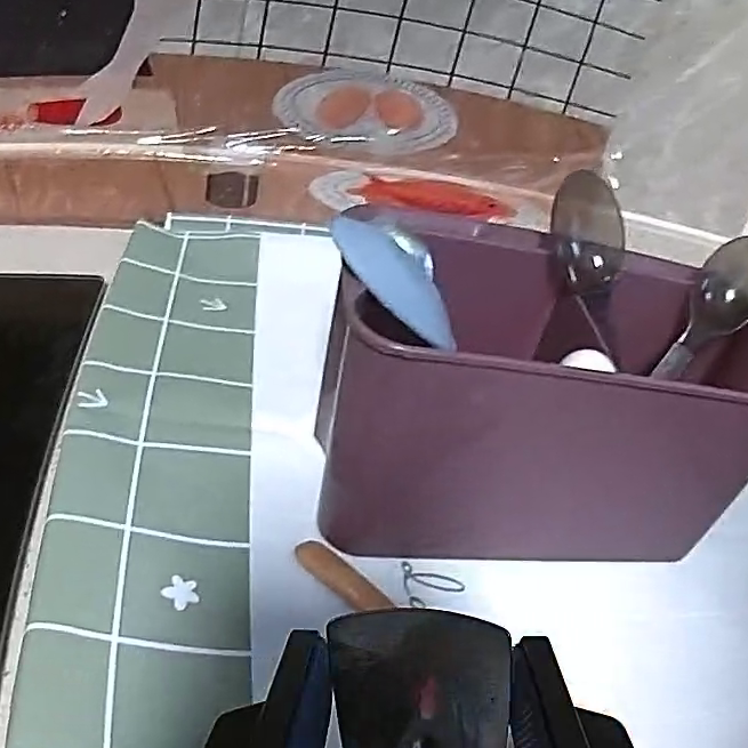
So how far away from us is the blue spoon in this picture? Use m. Use a full sentence. The picture puts the blue spoon at a depth of 0.227 meters.
How far is the purple utensil caddy from where the picture was taken? Use m. Use a full sentence. The picture puts the purple utensil caddy at a depth of 0.250 meters.
Need to know how long the blue spoon is before moving on. Use m. Tell me briefly. Along its longest axis, the blue spoon measures 0.053 meters.
